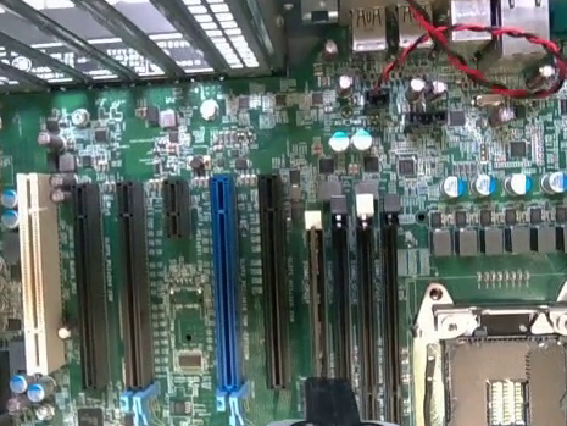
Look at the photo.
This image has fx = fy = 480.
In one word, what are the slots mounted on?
Motherboard
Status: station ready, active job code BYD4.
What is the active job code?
BYD4
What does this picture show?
It shows a close view of a green computer circuit board with several long slots, small electronic parts and a twisted pair of wires.
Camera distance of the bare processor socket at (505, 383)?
19.9cm
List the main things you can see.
Circuit board, expansion slots, memory slots, processor socket, capacitors, twisted wires
